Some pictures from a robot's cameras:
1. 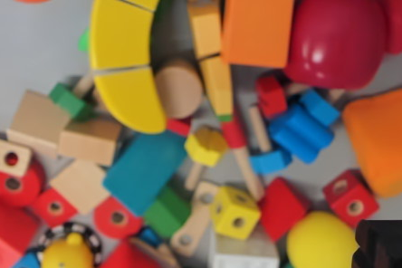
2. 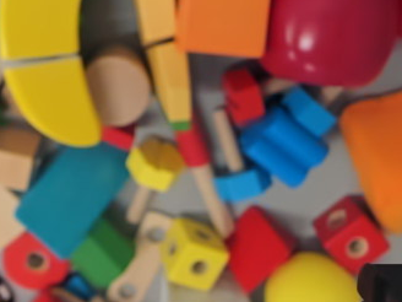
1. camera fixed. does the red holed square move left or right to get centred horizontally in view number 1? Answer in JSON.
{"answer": "left"}
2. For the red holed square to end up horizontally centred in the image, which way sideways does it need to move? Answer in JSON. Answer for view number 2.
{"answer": "left"}
